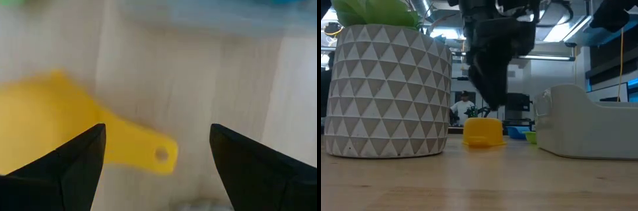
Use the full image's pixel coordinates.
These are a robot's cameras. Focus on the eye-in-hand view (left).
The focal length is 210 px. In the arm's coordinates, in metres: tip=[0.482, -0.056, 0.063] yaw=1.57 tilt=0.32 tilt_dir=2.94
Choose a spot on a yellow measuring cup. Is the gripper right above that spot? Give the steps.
Yellow measuring cup: at (24, 132)
Spot straight below the gripper: (145, 115)
Offset right in the picture: about -0.074 m
Offset up in the picture: about -0.002 m
Picture right, in the arm's axes = (cos(yaw), sin(yaw)) = (cos(1.57), sin(1.57)) = (0.001, 1.000)
Picture up, in the arm's axes = (-sin(yaw), cos(yaw)) = (-1.000, 0.001)
Move = offset right * picture right + offset up * picture up = -0.074 * (0.001, 1.000) + (-0.002) * (-1.000, 0.001) = (0.002, -0.074) m
Goal = tip + move = (0.482, -0.056) + (0.002, -0.074) = (0.484, -0.130) m
Length of the move = sqrt(0.002^2 + (-0.074)^2) = 0.074 m
Lined up (within 0.02 m)? 0.074 >= 0.02, so no
